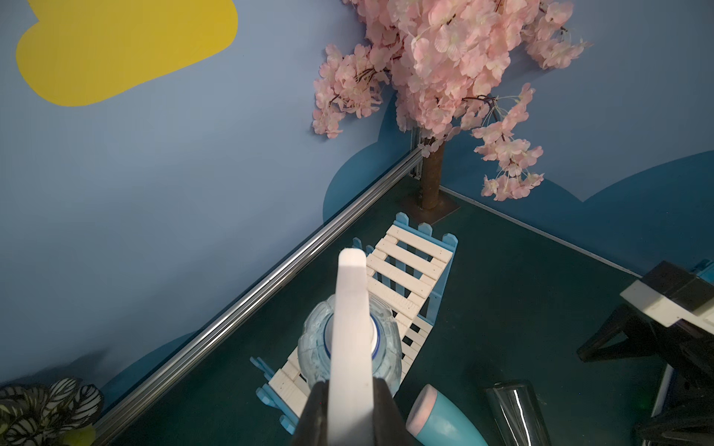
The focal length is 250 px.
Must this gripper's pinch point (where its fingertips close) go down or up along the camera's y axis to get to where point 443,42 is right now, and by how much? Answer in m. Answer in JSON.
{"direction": "up", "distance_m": 0.298}

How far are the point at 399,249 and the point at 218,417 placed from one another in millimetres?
485

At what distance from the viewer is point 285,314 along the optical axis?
60.5cm

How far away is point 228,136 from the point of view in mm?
424

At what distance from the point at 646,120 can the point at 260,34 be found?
675mm

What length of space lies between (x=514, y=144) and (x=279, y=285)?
56.5 cm

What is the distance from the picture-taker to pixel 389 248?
14.79 inches

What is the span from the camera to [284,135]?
1.639 ft

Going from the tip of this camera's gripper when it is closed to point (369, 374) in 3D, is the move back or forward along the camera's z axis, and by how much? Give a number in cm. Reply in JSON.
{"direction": "back", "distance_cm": 2.4}

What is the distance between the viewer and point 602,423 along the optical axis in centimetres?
43.1

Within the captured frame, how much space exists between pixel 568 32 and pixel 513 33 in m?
0.158

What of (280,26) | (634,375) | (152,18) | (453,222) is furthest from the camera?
(453,222)

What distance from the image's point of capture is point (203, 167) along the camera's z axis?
0.418 m

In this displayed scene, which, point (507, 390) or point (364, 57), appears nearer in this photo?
point (507, 390)

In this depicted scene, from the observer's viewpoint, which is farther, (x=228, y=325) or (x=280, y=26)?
(x=228, y=325)

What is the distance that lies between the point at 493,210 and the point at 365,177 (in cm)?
38.3

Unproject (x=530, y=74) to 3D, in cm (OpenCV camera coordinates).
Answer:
(36.8, -31.6, 51.7)

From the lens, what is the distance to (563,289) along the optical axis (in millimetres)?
570

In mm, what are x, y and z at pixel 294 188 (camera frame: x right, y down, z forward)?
(-138, -105, 582)

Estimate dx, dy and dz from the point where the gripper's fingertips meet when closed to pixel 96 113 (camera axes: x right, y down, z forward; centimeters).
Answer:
(-30.9, -18.9, 20.4)

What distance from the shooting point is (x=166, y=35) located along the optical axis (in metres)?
0.312

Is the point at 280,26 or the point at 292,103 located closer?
the point at 280,26

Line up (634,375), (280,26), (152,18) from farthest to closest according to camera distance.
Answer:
(634,375), (280,26), (152,18)

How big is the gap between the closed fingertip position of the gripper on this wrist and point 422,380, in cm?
48.2

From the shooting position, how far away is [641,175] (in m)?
0.491

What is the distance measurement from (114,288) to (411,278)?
1.546 ft

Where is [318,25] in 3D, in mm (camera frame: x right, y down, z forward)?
(-61, -350, 441)
